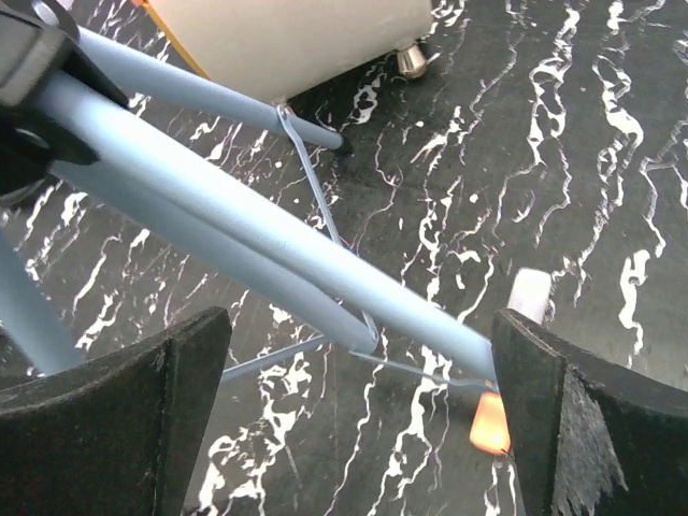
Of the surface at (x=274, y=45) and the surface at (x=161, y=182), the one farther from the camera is the surface at (x=274, y=45).
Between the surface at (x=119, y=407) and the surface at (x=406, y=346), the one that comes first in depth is the surface at (x=119, y=407).
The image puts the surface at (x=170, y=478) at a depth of 0.112 m.
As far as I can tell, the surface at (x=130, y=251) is 0.472 m from the camera.
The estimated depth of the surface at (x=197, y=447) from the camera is 0.128 m.
